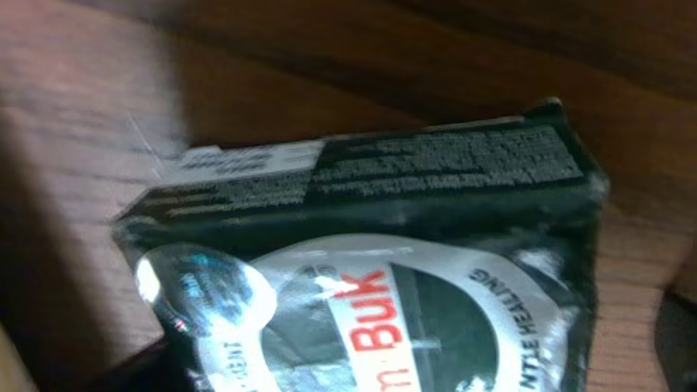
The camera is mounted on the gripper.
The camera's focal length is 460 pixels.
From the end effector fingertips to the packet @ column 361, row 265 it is 2in.
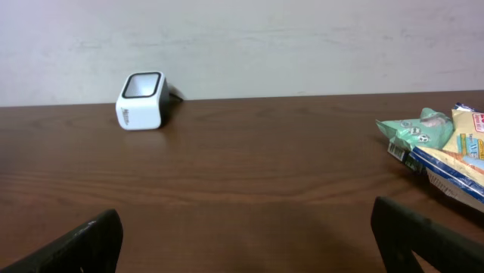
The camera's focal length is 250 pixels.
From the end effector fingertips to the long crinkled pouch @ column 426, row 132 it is 14in.
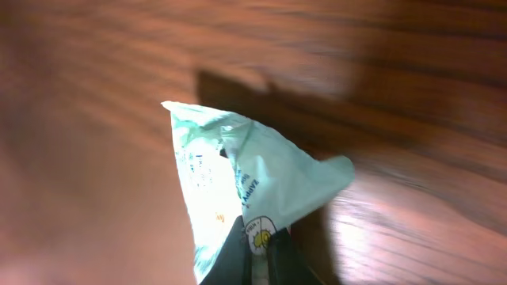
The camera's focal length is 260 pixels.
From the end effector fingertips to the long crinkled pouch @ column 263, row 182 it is 1in.
